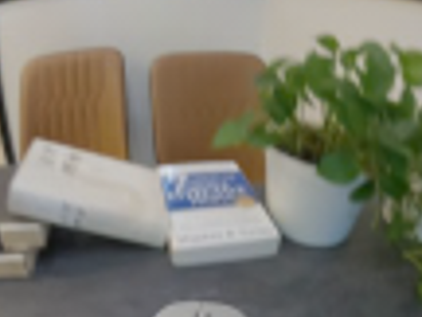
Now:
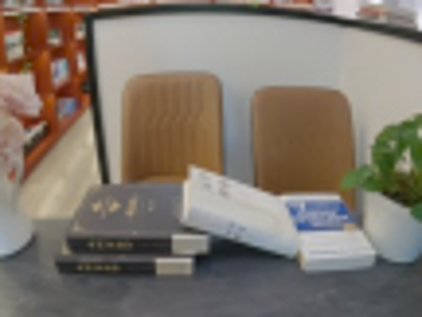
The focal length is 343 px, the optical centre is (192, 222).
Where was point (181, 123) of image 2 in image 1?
[82, 104]
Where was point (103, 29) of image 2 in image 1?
[5, 12]
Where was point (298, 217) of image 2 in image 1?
[176, 193]
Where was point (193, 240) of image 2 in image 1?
[24, 231]
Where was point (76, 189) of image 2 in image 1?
out of view
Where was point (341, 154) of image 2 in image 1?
hidden
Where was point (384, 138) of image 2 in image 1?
[274, 73]
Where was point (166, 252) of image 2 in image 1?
out of view
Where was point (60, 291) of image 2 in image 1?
out of view
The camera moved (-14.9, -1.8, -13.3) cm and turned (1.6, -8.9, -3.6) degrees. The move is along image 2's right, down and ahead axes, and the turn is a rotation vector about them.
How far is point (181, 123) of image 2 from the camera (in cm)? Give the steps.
Match in image 1: (82, 104)
Lens distortion: too large to triangulate
Depth by eye ≈ 135.1 cm
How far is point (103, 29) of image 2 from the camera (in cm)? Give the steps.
Match in image 1: (5, 12)
Lens distortion: too large to triangulate
Depth by eye ≈ 127.4 cm
